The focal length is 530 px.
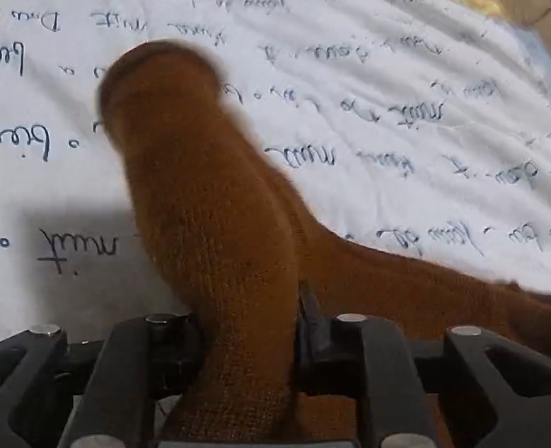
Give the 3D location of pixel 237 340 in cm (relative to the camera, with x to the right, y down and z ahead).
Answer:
(-0.8, 2.5, 11.2)

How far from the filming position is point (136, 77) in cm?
18.5

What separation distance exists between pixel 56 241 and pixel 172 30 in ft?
0.687

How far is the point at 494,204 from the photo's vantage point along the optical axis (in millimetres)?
331

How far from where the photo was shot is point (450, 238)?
293mm

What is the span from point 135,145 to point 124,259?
62 mm

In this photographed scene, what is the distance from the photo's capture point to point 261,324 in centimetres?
11.5

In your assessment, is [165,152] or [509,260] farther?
[509,260]

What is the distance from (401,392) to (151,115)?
123 mm

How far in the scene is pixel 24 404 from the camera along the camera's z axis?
7.0 cm

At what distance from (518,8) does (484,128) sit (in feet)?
1.826

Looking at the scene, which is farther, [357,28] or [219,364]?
[357,28]

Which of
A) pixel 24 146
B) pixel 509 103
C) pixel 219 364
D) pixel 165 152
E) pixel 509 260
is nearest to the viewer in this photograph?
pixel 219 364

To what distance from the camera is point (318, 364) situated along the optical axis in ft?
0.337

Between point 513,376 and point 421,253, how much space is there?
0.638 feet

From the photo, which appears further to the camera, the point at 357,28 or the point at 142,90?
the point at 357,28

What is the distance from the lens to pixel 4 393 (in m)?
0.070

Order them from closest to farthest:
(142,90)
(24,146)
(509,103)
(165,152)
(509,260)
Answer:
(165,152), (142,90), (24,146), (509,260), (509,103)

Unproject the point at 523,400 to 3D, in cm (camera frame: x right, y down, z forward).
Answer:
(3.7, 2.7, 7.0)

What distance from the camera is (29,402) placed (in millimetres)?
72

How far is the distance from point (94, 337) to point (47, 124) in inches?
4.78

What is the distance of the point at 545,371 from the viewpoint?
0.080 meters

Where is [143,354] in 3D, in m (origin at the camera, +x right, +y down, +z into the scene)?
(-0.022, 0.023, 0.088)
